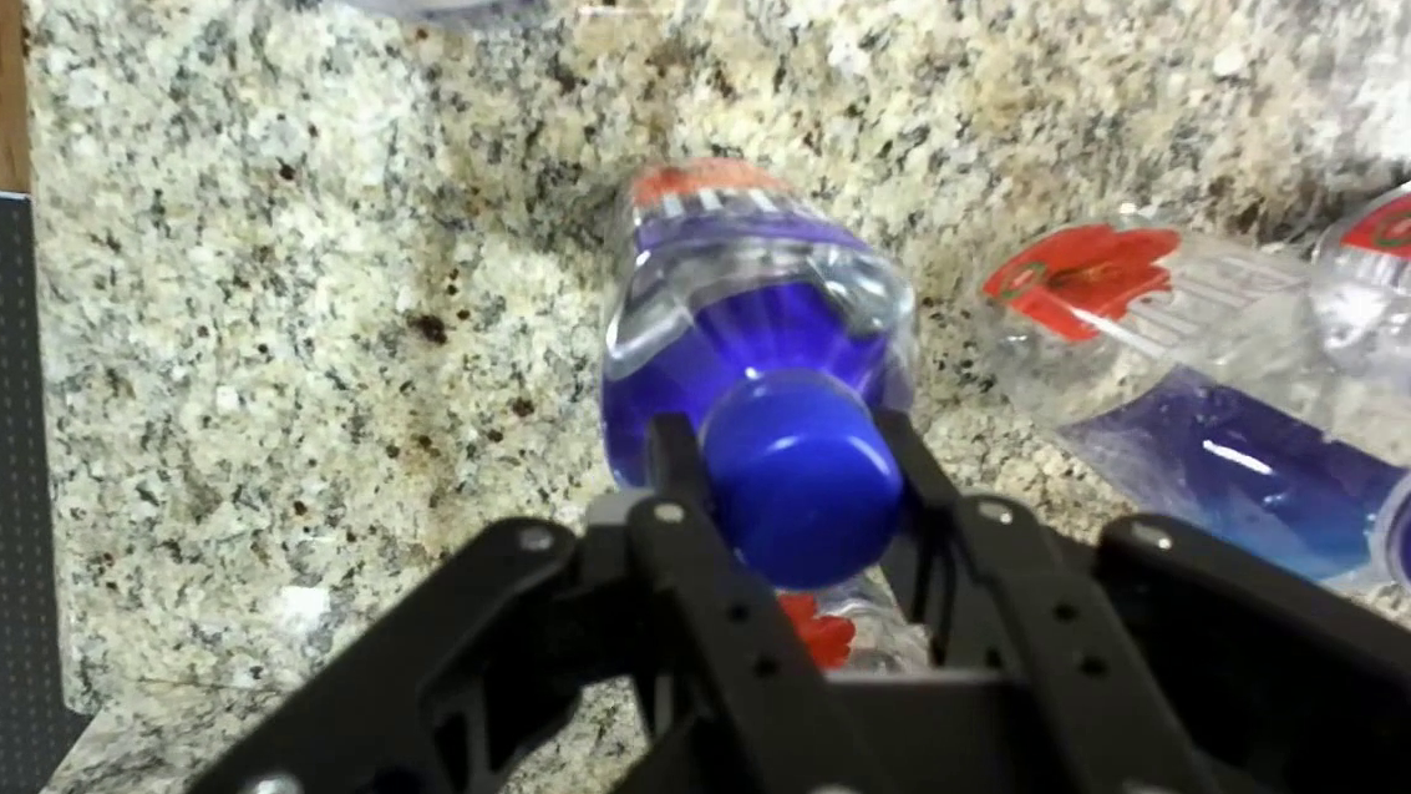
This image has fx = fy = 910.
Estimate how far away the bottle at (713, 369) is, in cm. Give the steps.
Physical size ~ 6.0 cm
Opposite edges: (604, 359), (910, 388)
Size in pixels = sqrt((910 - 604)**2 + (388 - 359)**2) = 307 px
Distance = focal length * physical size / size in pixels = 910 * 6.0 / 307 = 17.8 cm
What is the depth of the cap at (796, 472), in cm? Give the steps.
Physical size ~ 3.4 cm
Opposite edges: (751, 381), (848, 576)
Size in pixels = sqrt((848 - 751)**2 + (576 - 381)**2) = 218 px
Distance = focal length * physical size / size in pixels = 910 * 3.4 / 218 = 14.2 cm
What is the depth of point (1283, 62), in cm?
29.4
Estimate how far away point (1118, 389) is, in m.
0.228
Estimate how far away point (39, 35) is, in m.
0.278
